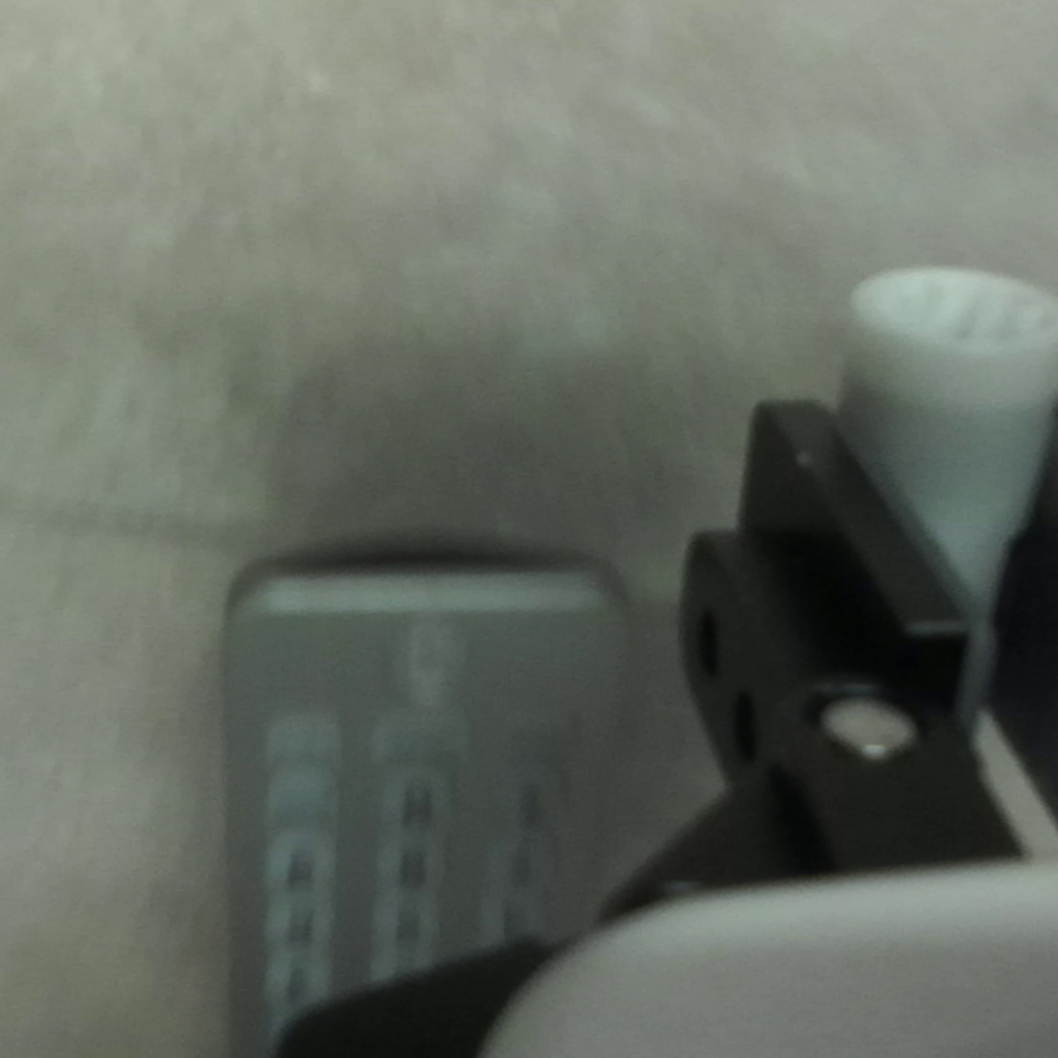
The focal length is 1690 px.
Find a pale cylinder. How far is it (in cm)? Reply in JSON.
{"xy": [955, 346], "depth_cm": 14.2}
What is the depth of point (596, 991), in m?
0.08
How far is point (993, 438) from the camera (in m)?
0.14
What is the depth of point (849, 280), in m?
0.20
